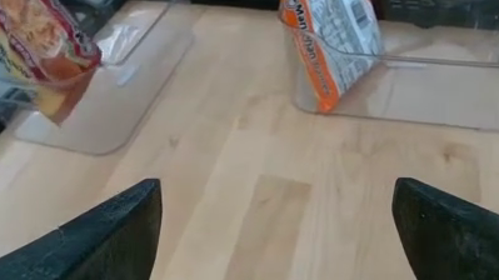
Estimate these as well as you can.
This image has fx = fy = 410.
1. one word, left or right: which side of the orange-and-silver packet near (x=333, y=28) is the red Roast Beef noodle packet near (x=24, y=25) on in the picture?
Left
2. Which vertical direction in the image leads the gripper away from the orange-and-silver packet near (x=333, y=28)?
Down
3. If the goal is to widen the gap to the red Roast Beef noodle packet near (x=24, y=25), should the gripper travel up or down in the image?
Down
